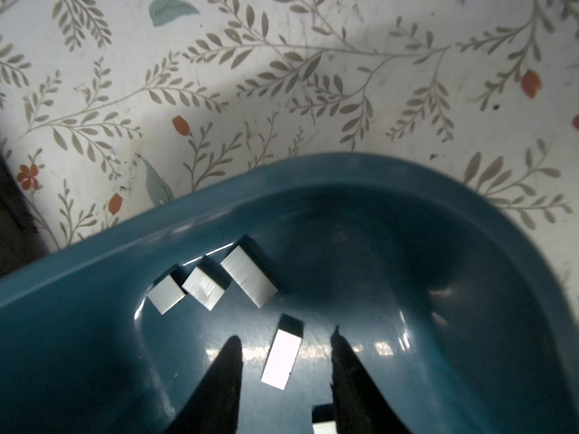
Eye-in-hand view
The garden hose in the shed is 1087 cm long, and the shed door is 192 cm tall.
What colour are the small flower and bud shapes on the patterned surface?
They are a reddish orange.
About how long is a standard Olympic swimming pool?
A standard Olympic swimming pool is 50 metres long.
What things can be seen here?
Teal container, small silvery blocks, dark gripper fingers, leafy patterned surface
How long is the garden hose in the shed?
The garden hose is 1087 cm long.
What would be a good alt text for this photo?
A gripper reaches over small shiny blocks inside a rounded container on a patterned surface.
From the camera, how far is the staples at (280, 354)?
From the viewpoint of this photo, the staples at (280, 354) is 11.6 cm away.
